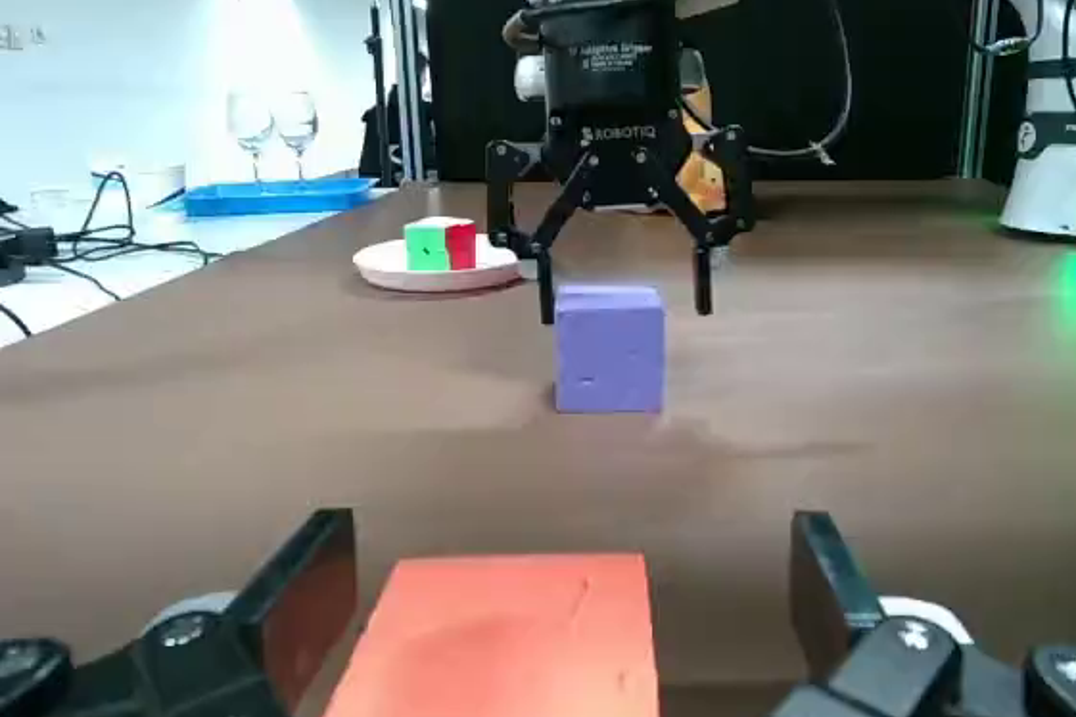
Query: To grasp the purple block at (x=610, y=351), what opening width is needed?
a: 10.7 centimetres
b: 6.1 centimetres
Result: b
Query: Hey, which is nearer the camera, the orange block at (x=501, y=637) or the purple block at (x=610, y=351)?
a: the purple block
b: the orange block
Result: b
